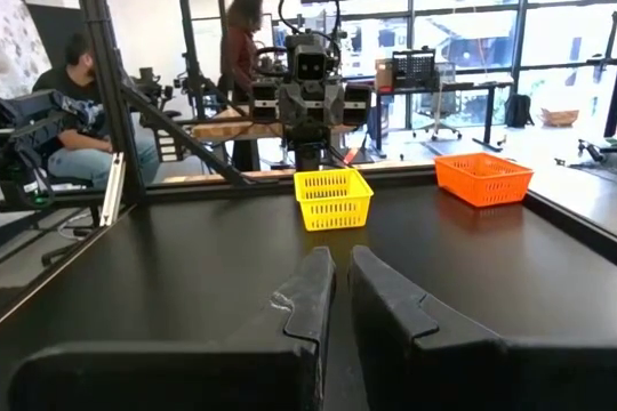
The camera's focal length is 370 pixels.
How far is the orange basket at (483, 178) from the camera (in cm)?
62.6
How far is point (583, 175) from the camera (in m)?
3.304
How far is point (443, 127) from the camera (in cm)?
384.0
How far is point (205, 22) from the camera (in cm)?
263.6
